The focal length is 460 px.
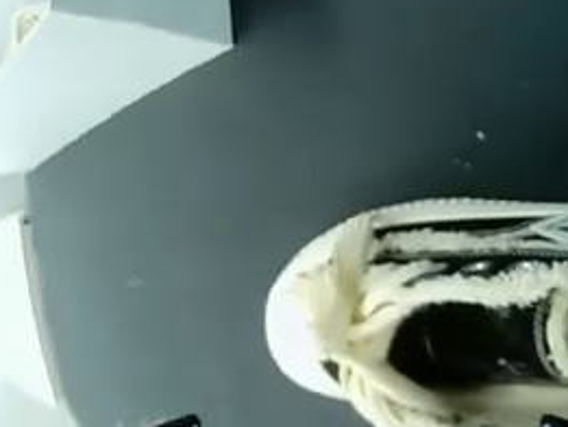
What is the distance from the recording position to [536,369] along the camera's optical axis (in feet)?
0.442

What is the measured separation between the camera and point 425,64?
0.757 feet

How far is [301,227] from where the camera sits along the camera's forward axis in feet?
0.937

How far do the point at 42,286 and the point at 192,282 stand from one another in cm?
32.3

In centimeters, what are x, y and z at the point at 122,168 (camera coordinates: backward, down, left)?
(-39.8, -4.2, 14.6)

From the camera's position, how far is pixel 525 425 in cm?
14.1

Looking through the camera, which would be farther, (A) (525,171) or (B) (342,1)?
(B) (342,1)

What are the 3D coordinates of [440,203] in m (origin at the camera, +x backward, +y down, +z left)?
(-0.218, -0.006, -0.077)

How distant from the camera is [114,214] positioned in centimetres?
41.2

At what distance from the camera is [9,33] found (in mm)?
509

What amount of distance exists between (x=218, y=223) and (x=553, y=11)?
25.2 cm

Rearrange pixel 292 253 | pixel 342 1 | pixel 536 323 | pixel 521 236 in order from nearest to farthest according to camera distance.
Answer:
pixel 536 323 < pixel 521 236 < pixel 342 1 < pixel 292 253

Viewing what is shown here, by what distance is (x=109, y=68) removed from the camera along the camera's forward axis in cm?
29.5

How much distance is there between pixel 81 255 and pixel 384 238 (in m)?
0.375

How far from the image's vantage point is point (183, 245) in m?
0.354

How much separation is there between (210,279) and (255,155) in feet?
0.331

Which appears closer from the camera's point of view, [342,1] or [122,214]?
[342,1]

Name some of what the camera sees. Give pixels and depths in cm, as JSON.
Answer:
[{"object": "shoe", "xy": [532, 330], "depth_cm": 13.3}]
